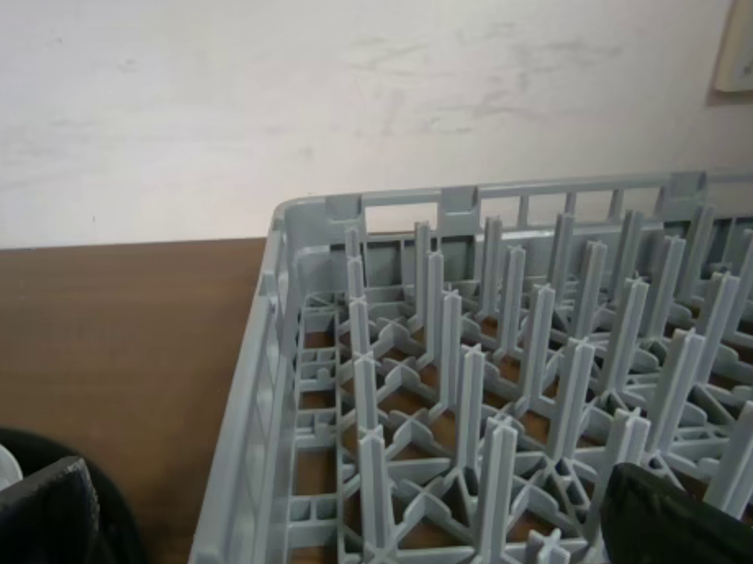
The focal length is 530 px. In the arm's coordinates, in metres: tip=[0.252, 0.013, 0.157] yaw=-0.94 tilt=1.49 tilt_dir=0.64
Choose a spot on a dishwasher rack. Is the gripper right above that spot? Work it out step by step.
Dishwasher rack: pixel (565, 407)
Spot straight below the gripper: below the picture
Gap right in the picture ≈ 0.106 m
Gap up in the picture ≈ 0.149 m
Picture right, in the arm's axes = (cos(yaw), sin(yaw)) = (cos(-0.94), sin(-0.94)) = (0.590, -0.808)
Picture up, in the arm's axes = (-sin(yaw), cos(yaw)) = (0.808, 0.590)
Move = gap right * picture right + gap up * picture up = 0.106 * (0.590, -0.808) + 0.149 * (0.808, 0.590) = (0.183, 0.002) m
New position = tip + move = (0.252, 0.013) + (0.183, 0.002) = (0.435, 0.015) m
Length of the move = sqrt(0.183^2 + 0.002^2) = 0.183 m
Lined up (within 0.02 m)? 0.183 >= 0.02, so no
